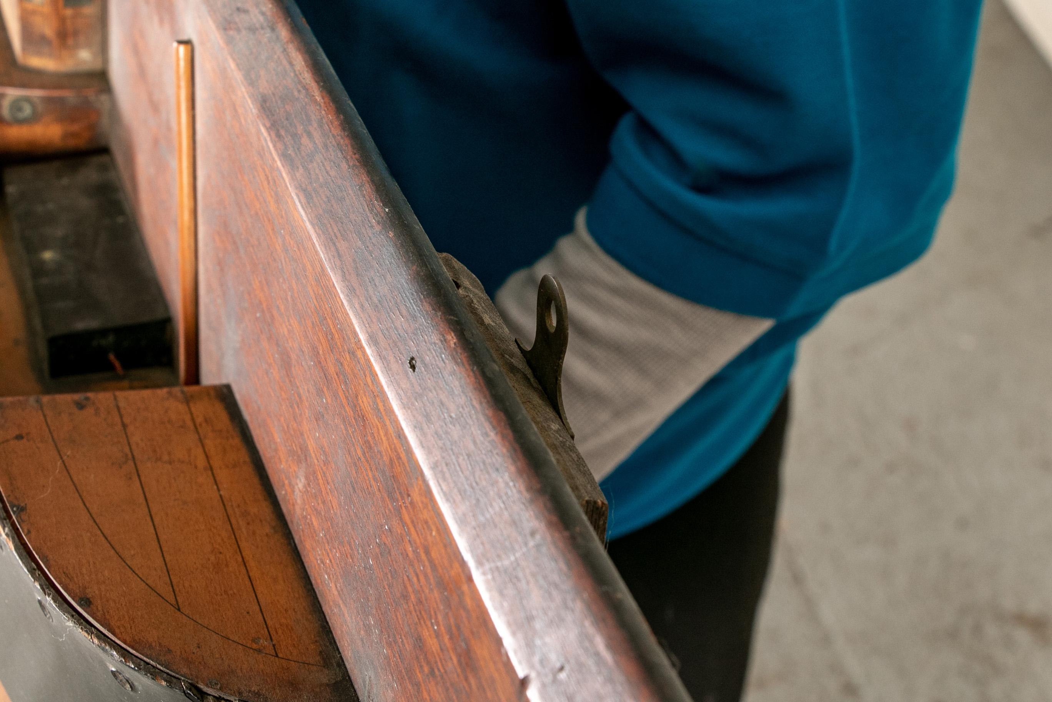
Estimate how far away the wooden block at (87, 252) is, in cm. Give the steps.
Edge pixels: (70, 157), (120, 372)
Actual size ~ 17.7 cm
Size in pixels = sqrt((120 - 70)**2 + (372 - 157)**2) = 221 px
Focal length ~ 1010 px
Depth = focal length * actual size / size in pixels = 1010 * 17.7 / 221 = 80.9 cm
